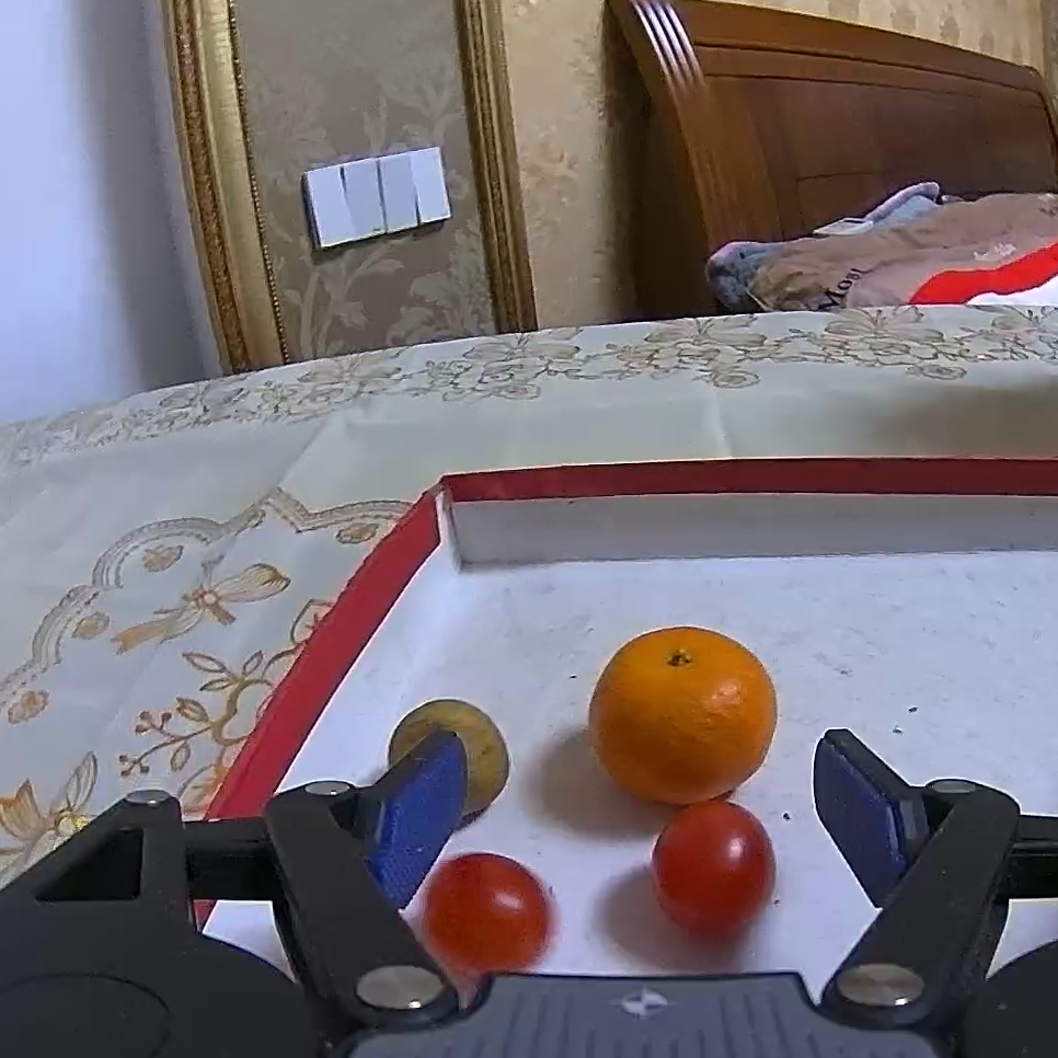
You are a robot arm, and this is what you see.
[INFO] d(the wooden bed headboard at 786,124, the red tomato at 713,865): 129 cm
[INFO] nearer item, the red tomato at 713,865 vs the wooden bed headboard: the red tomato
